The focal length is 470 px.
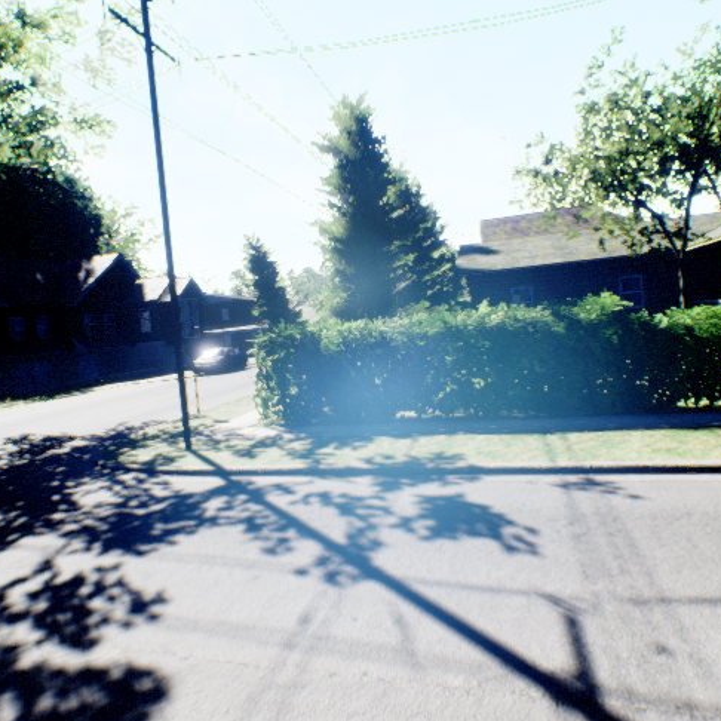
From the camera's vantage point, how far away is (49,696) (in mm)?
3602

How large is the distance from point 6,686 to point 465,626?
3.52m

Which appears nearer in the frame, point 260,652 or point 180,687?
point 180,687

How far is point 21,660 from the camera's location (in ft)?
13.2

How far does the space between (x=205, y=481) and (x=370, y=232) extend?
11.1 m

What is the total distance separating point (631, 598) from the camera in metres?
4.08

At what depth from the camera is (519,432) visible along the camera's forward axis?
365 inches

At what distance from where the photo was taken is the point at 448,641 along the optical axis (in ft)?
12.4

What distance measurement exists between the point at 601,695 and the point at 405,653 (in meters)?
1.31

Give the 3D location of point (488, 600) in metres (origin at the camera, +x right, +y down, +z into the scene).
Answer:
(1.11, 2.06, 4.24)

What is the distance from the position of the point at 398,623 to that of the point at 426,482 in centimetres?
337

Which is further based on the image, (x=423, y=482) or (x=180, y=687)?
(x=423, y=482)

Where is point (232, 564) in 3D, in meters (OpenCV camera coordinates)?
(-1.40, 2.20, 5.33)

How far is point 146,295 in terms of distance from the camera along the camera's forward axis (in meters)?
40.2

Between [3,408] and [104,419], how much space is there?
10.2m

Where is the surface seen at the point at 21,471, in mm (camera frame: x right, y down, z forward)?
(-7193, 2313, 10275)

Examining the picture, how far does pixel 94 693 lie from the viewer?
11.8 feet

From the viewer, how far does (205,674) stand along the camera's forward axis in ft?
12.1

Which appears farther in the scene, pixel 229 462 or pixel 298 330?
pixel 298 330

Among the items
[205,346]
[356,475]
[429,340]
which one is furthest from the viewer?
[205,346]

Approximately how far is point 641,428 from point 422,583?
6.27 metres

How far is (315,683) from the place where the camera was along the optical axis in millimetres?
3483

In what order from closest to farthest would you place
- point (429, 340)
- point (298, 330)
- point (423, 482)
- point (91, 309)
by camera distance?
point (423, 482), point (429, 340), point (298, 330), point (91, 309)
